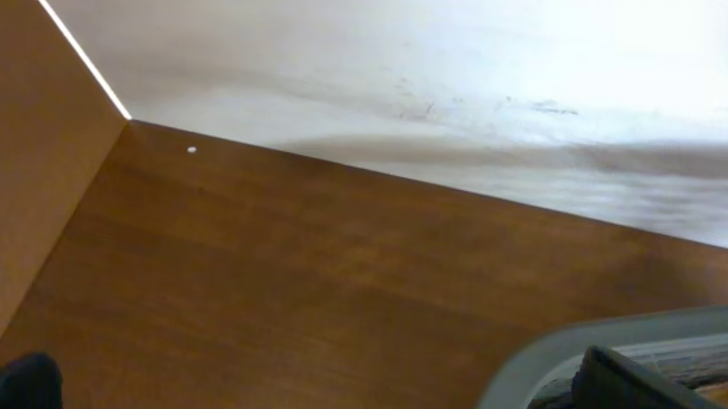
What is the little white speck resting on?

The brown wood-look surface

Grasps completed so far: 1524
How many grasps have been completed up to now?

1524 grasps

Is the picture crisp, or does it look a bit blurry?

It looks somewhat soft and blurry.

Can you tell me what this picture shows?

It shows a brown wood-look surface meeting a scuffed white panel and a brown side panel, with a grey-rimmed container at the lower right and dark gripper tips at the bottom edge.

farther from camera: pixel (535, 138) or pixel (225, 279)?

pixel (225, 279)

